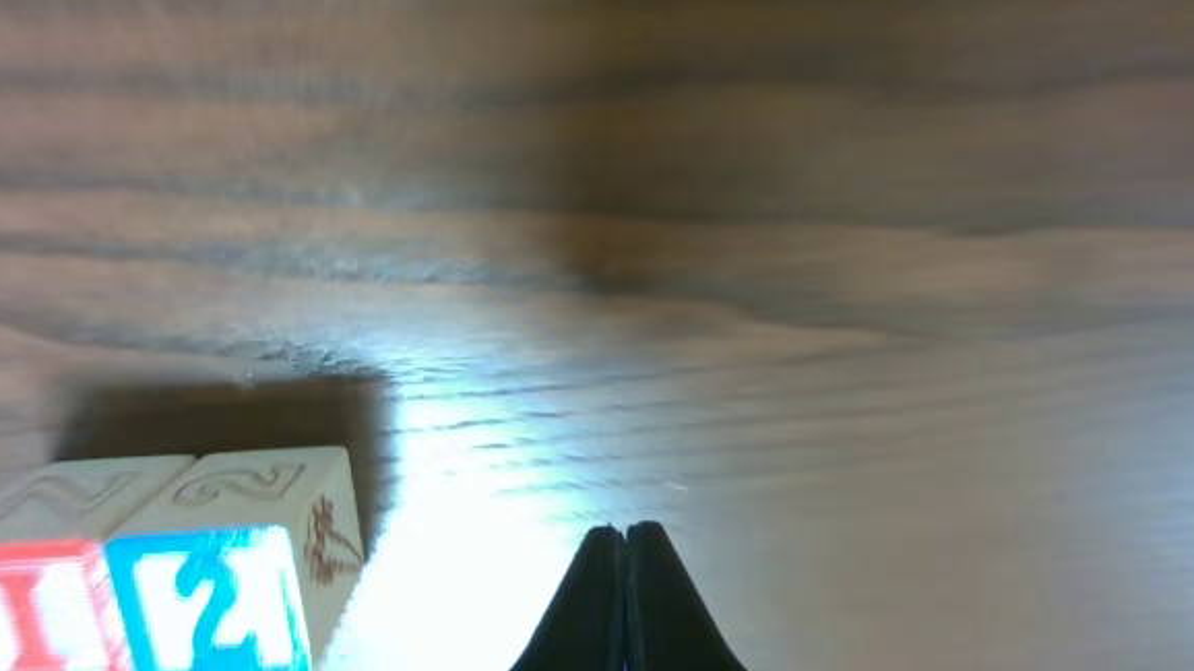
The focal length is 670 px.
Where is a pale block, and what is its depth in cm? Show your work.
Location: (284, 488)
Opposite edges: (192, 469), (357, 571)
Span in the image = √((357 − 192)² + (571 − 469)²) = 194 px
True span ≈ 3.6 cm
Distance = focal length × true span / span in the image = 670 × 3.6 / 194 = 12.4 cm
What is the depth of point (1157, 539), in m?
0.150
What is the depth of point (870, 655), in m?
0.154
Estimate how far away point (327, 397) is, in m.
0.131
